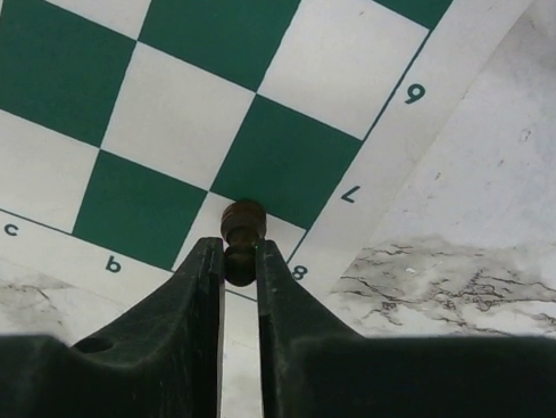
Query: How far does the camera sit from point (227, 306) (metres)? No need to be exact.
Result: Its depth is about 0.19 metres.
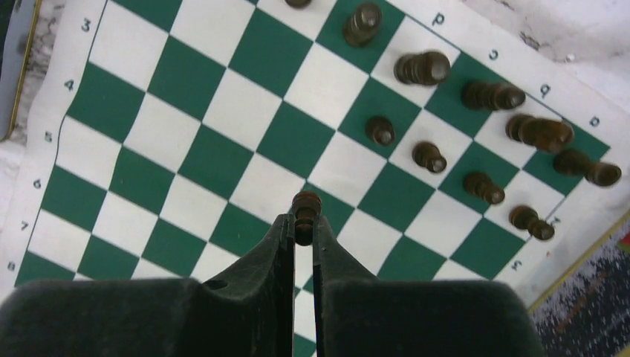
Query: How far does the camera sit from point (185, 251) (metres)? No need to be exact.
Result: Its depth is about 0.23 metres.
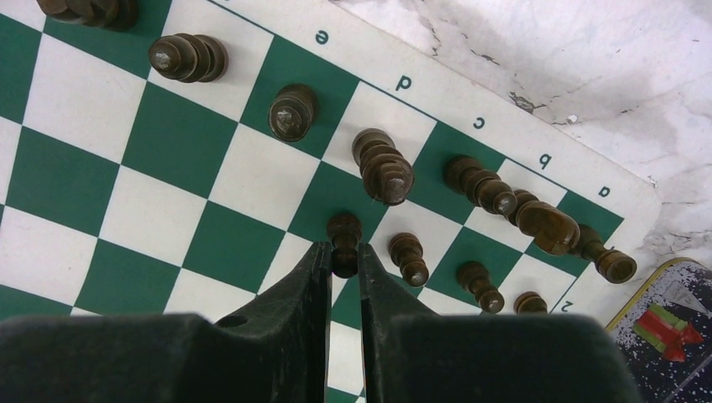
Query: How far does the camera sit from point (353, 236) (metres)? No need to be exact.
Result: Its depth is about 0.16 metres.
